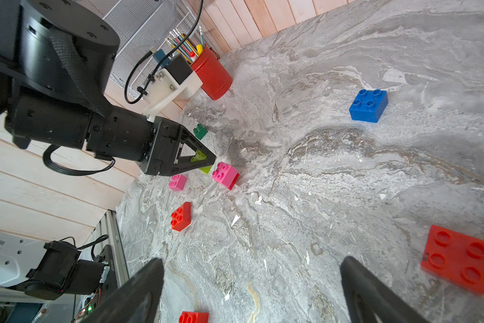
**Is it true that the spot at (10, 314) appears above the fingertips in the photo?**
no

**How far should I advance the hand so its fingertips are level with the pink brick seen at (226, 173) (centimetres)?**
21.9 centimetres

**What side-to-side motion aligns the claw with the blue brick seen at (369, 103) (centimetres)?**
14.3 centimetres to the right

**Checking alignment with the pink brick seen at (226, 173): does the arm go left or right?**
left

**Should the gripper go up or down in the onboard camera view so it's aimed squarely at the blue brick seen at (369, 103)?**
up

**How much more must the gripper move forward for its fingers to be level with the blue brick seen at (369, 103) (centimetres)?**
17.5 centimetres

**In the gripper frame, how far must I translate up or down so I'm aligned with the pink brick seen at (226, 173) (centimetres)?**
7.3 centimetres down

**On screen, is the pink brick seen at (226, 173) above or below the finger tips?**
above

